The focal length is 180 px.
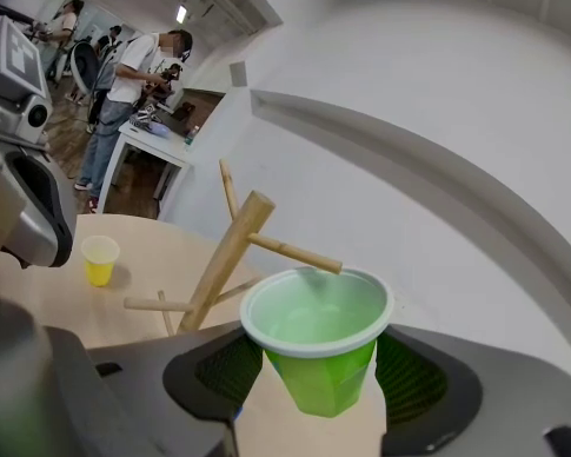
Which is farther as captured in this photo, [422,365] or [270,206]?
[270,206]

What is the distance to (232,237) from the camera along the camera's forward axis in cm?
13.1

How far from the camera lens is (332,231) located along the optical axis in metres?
0.740

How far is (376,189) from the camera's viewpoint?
2.145 ft

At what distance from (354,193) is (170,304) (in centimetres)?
72.6

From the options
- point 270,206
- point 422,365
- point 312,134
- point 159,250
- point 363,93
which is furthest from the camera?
point 312,134

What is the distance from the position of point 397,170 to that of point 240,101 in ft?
4.303

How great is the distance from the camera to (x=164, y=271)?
42.4 centimetres

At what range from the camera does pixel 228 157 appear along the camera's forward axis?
1443 millimetres

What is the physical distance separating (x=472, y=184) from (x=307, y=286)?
0.676 meters

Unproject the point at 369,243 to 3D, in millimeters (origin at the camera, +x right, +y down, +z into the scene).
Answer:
(320, 58, 633)

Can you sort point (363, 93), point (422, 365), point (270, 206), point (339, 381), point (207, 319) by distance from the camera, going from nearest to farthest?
point (422, 365), point (339, 381), point (270, 206), point (207, 319), point (363, 93)

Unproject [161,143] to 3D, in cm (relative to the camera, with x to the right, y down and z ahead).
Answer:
(-97.8, -64.8, 120.7)

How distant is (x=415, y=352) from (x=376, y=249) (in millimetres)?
627

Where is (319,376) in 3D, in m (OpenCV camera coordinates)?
(0.015, 0.076, 0.074)

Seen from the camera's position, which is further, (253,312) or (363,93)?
(363,93)

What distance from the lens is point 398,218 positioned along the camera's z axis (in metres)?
0.579

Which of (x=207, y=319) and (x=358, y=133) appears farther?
(x=358, y=133)

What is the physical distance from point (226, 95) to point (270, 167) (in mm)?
1018

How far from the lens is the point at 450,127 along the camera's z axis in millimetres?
374

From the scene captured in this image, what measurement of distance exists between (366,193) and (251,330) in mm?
718

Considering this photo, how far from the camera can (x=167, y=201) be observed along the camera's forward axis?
53.04 inches

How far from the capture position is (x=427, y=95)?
0.429 metres
